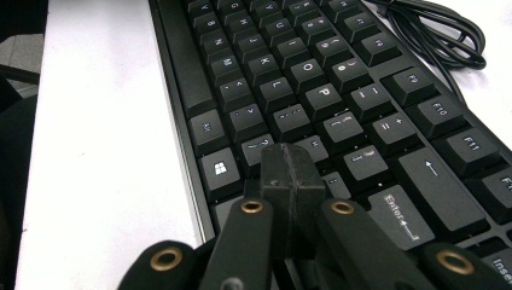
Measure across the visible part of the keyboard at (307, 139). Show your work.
Real size ≈ 13.8 cm
Edge pixels: (181, 139), (498, 139)
Size in the image = 498 − 181 = 317 px
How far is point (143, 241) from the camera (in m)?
0.121
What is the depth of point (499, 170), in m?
0.098
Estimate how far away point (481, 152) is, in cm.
10.2
